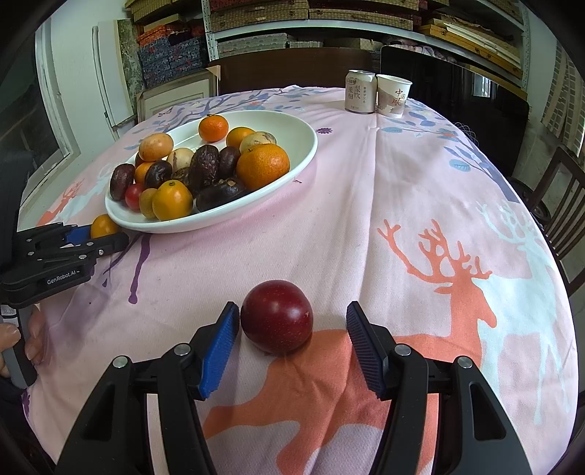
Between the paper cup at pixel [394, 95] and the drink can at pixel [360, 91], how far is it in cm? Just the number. 6.6
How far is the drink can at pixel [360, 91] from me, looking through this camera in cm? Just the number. 34.2
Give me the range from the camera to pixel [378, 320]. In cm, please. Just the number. 12.4
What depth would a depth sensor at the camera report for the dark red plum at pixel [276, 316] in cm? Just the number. 10.2
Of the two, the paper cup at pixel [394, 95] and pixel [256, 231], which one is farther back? paper cup at pixel [394, 95]
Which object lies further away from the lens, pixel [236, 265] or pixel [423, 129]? pixel [423, 129]
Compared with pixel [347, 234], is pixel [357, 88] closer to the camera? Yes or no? no
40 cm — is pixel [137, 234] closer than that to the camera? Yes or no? yes
